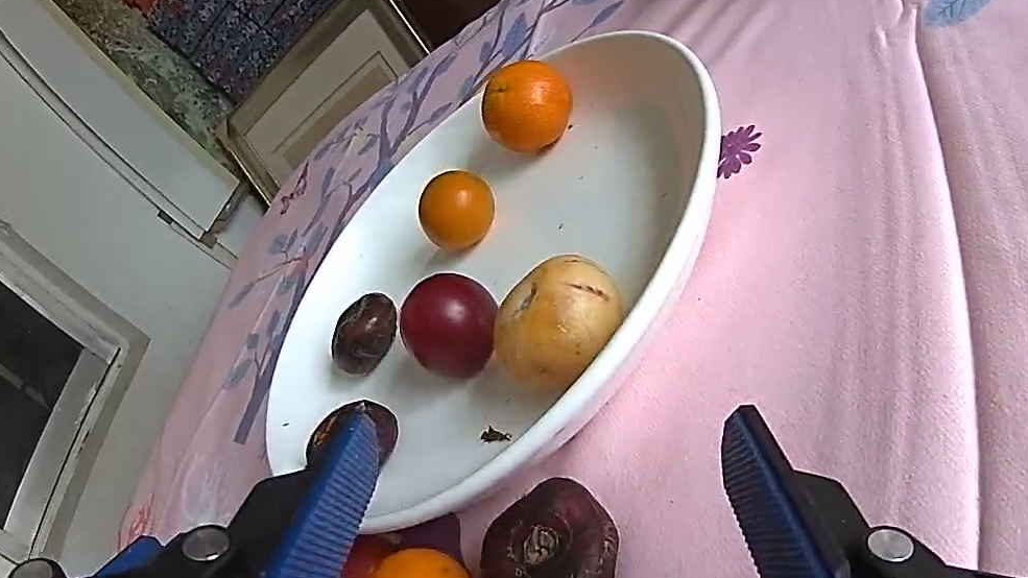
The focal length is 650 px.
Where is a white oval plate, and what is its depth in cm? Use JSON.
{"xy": [626, 185], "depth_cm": 26.1}
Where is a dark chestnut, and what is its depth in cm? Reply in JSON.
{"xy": [550, 552], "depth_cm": 15.8}
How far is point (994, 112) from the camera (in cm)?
15.9
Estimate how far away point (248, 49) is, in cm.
142.6
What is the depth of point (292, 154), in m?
1.428
